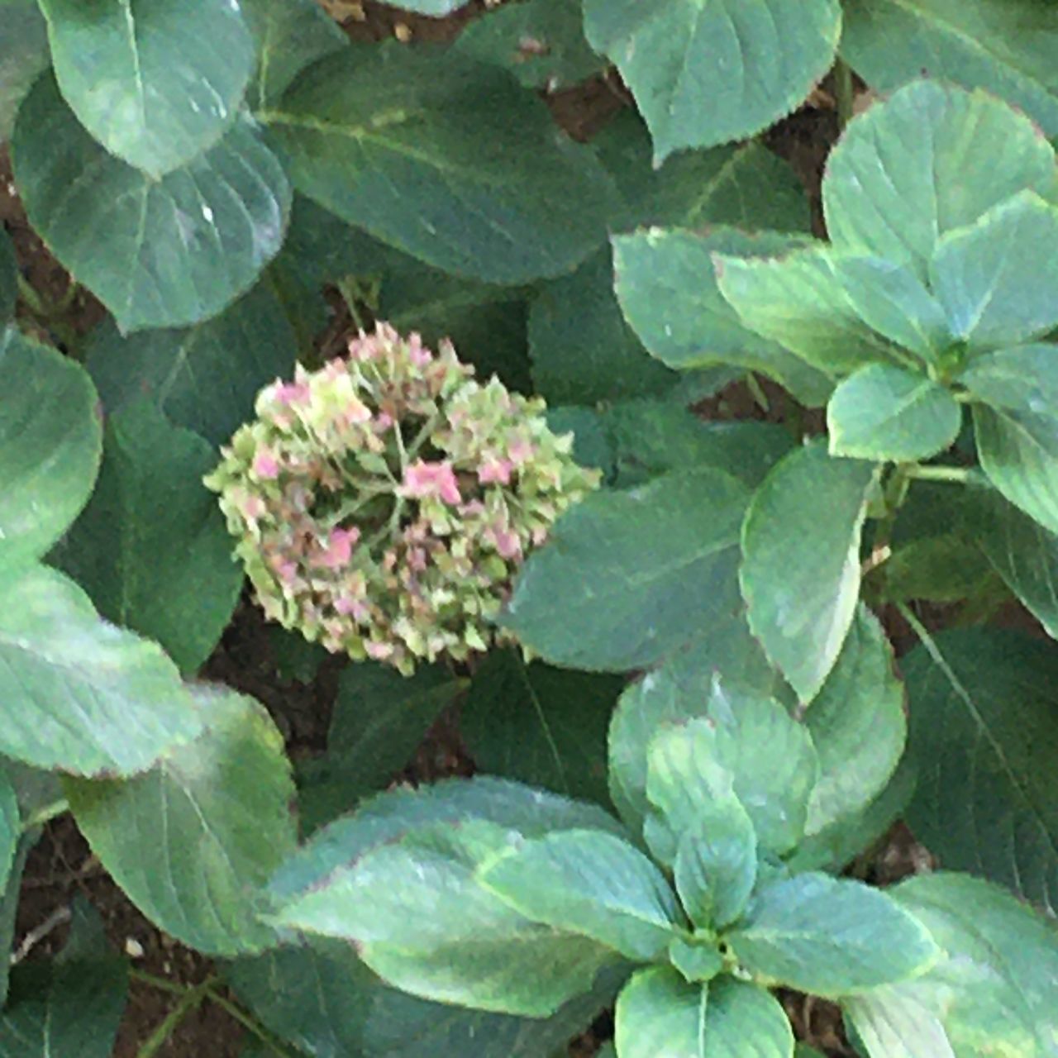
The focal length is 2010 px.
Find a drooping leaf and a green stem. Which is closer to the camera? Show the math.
Drooping leaf: pixel (441, 163), depth ≈ 82.1 cm
Green stem: pixel (941, 473), depth ≈ 72.1 cm
Compare the depths: 72.1 < 82.1
Answer: green stem
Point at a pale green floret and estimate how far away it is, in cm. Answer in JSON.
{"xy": [393, 499], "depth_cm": 76.5}
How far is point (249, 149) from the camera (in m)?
0.803
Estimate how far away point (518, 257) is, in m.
0.819
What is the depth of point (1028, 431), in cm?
65.6
